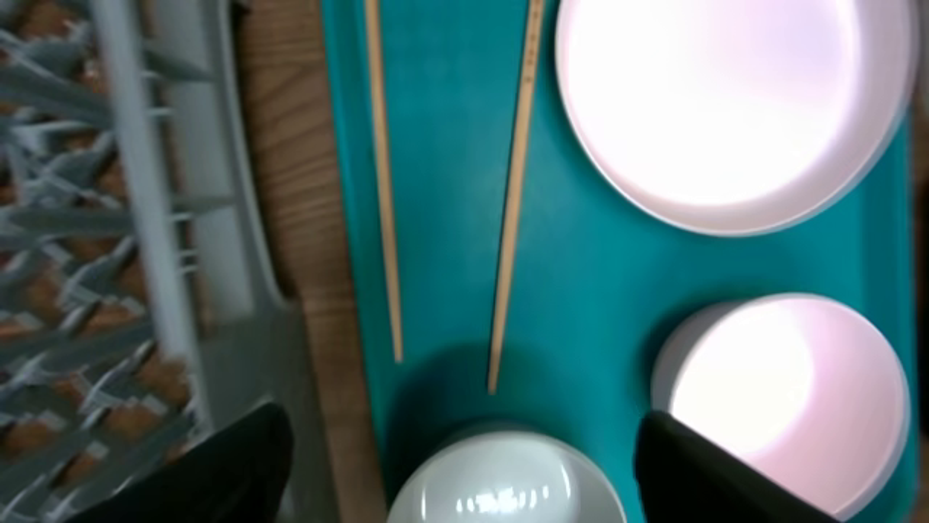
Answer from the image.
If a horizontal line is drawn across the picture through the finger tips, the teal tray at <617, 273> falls above it.
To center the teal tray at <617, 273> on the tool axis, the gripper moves 0.09 m right and 0.05 m down.
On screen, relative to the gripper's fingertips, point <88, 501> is lower.
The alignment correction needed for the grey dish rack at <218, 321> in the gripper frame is 0.09 m left and 0.03 m down.
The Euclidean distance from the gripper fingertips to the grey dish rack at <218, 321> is 0.13 m.
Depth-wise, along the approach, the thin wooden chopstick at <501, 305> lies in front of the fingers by 0.15 m.
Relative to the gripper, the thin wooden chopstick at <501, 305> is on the right.
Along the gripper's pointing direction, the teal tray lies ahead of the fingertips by 0.16 m.
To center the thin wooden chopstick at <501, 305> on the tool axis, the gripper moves 0.02 m right and 0.06 m down.
